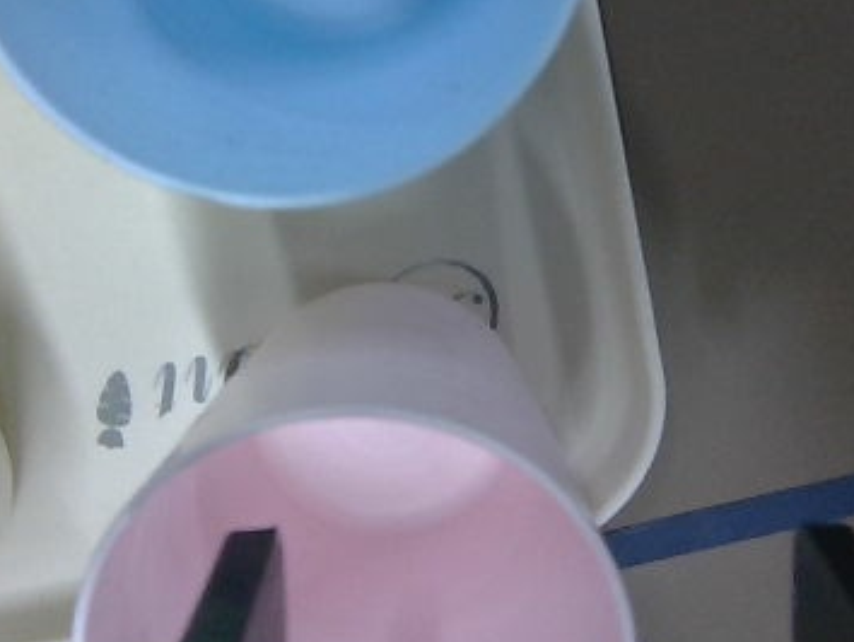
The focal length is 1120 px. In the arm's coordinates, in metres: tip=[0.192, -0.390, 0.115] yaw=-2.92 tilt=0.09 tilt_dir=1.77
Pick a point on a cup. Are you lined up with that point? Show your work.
Cup: at (466, 640)
Going straight down, the gripper lands at: (503, 342)
Gap right in the picture ~ -0.010 m
Gap up in the picture ~ -0.044 m
Picture right, in the arm's axes = (cos(yaw), sin(yaw)) = (cos(-2.92), sin(-2.92)) = (-0.976, -0.220)
Picture up, in the arm's axes = (-sin(yaw), cos(yaw)) = (0.220, -0.976)
Move = gap right * picture right + gap up * picture up = -0.010 * (-0.976, -0.220) + (-0.044) * (0.220, -0.976) = (0.000, 0.045) m
Goal = tip + move = (0.192, -0.390) + (0.000, 0.045) = (0.192, -0.345) m
Length of the move = sqrt(0.000**2 + 0.045**2) = 0.045 m
Lined up (within 0.02 m)? 0.045 >= 0.02, so no
